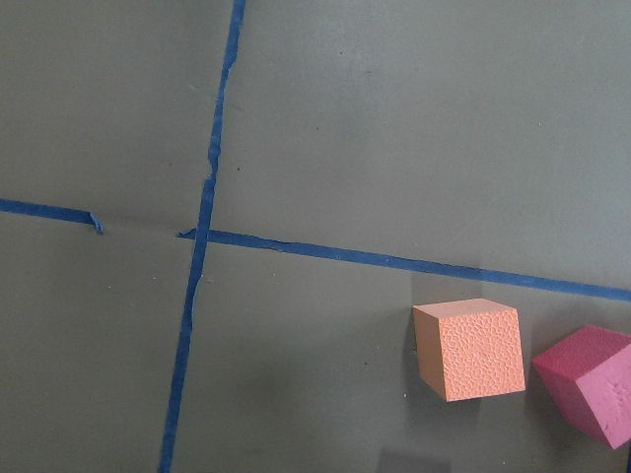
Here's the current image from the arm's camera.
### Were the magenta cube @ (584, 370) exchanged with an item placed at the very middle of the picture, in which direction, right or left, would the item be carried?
right

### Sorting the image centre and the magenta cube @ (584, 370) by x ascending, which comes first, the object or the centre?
the centre

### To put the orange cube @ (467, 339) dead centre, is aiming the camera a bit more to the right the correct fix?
yes

